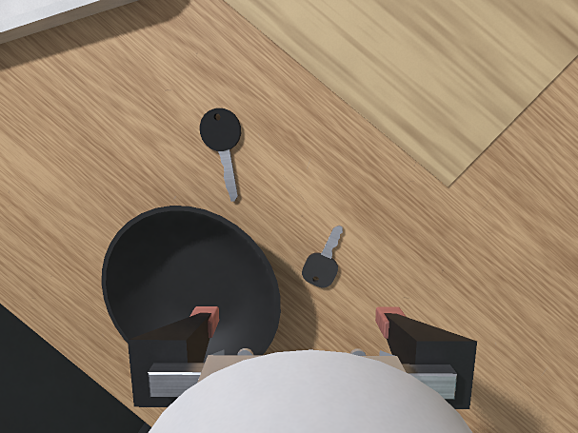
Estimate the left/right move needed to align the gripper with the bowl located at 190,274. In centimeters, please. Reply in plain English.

It comes to 6.9 centimetres to the left.

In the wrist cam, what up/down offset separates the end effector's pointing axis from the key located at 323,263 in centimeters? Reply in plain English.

Jog 0.3 centimetres up.

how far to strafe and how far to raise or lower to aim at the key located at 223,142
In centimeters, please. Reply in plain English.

It needs 4.3 centimetres to the left and 7.6 centimetres up.

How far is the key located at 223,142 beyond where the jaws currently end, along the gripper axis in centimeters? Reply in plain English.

That'd be 7.2 centimetres.

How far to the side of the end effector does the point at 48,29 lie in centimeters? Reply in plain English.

Probably 15.0 centimetres to the left.

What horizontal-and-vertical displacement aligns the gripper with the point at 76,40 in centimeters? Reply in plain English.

Slide 13.2 centimetres to the left and 13.7 centimetres up.

